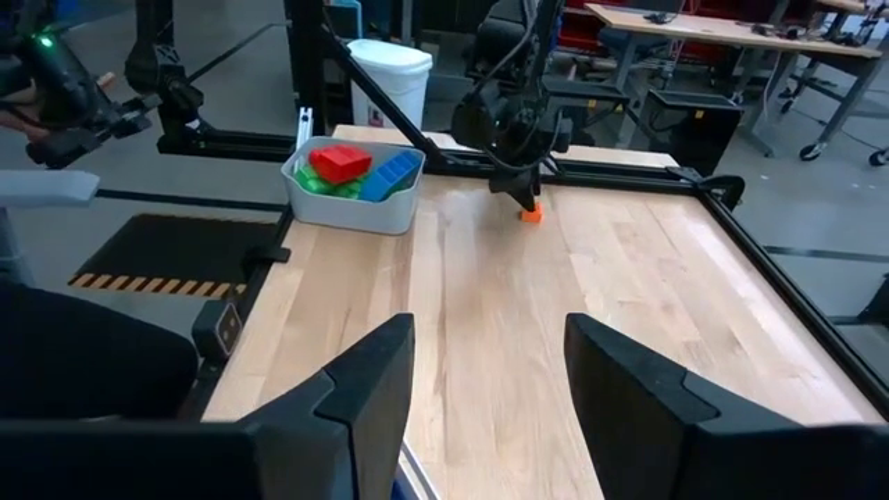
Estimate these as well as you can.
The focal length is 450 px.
Along the camera's viewing axis, the small orange block seen at x=529, y=215 is 28.8in out.
The estimated width of the red block seen at x=341, y=161 is 3.4in.
Going straight from the red block seen at x=341, y=161 to the small orange block seen at x=529, y=215 covers 12.1in.
